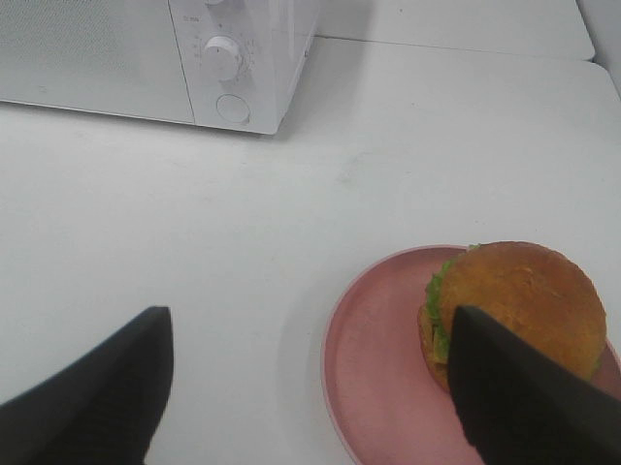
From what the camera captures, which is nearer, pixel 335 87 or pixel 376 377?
pixel 376 377

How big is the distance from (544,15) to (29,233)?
762 mm

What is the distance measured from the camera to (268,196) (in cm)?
49.3

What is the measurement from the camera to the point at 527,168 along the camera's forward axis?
1.720 feet

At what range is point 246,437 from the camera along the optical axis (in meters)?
0.340

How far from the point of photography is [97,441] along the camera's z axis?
3.14 inches

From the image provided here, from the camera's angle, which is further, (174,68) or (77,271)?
(174,68)

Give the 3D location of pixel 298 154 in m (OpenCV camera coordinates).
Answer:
(-0.014, -0.066, 0.538)

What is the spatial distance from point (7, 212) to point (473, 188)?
46.6cm

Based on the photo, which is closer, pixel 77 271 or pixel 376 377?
pixel 376 377

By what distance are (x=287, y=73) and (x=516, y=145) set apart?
269mm

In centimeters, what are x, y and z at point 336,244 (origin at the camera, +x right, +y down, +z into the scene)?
(2.4, 2.9, 45.1)

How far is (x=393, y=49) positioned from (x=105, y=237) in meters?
0.460

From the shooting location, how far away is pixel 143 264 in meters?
0.436

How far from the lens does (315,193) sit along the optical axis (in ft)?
1.629

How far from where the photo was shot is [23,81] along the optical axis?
0.544m

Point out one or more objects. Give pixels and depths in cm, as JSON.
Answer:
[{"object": "burger", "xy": [514, 300], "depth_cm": 27.5}, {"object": "pink plate", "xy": [378, 372], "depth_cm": 36.9}]

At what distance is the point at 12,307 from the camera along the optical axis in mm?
408
